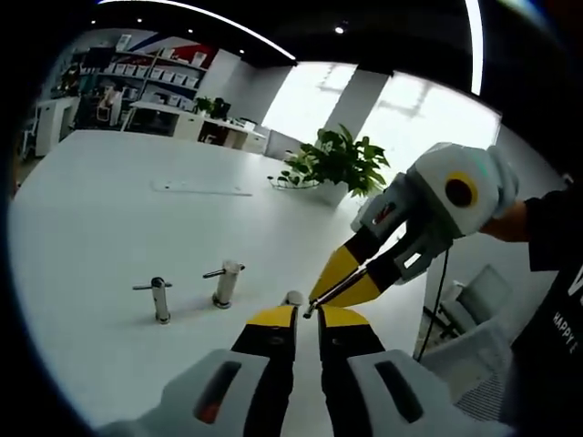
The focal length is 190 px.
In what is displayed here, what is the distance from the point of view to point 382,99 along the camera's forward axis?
2238 mm

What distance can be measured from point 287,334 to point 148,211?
34.5 cm

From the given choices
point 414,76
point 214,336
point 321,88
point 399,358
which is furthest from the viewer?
point 321,88

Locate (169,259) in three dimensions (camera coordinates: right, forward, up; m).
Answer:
(-0.189, 0.224, -0.053)

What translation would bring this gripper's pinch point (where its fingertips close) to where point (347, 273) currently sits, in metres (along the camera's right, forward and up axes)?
(0.029, 0.020, 0.020)

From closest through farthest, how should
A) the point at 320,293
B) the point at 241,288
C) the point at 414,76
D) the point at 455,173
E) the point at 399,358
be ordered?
the point at 399,358, the point at 455,173, the point at 320,293, the point at 241,288, the point at 414,76

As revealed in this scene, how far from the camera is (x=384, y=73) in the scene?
2104 millimetres

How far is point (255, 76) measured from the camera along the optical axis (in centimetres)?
421.3

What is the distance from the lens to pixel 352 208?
41.61 inches

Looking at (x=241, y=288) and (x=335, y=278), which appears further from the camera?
(x=241, y=288)

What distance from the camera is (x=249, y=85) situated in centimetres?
439.7

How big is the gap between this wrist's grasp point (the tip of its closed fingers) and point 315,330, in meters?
0.159

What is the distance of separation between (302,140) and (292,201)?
2.887 m

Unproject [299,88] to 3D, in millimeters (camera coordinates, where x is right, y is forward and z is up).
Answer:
(-76, 3296, 2734)

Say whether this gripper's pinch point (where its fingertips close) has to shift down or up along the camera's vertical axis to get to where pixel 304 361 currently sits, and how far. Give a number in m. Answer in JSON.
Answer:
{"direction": "down", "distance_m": 0.111}

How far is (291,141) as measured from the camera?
1735 mm

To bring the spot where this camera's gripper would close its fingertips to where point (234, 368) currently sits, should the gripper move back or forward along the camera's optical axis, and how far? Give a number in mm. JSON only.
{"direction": "back", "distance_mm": 64}

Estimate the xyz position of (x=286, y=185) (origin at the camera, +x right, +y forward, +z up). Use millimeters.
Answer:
(-71, 824, 157)

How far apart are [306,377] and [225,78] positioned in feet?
19.078

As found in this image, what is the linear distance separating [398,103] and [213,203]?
110.44 inches

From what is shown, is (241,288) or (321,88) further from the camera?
(321,88)

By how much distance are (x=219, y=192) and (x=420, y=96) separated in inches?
112.57

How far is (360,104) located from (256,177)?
2.496 m

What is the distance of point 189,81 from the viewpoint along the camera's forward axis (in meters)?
3.187

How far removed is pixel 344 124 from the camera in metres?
2.564

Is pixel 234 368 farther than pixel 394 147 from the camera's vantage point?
No

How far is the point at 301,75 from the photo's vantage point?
326.1 cm
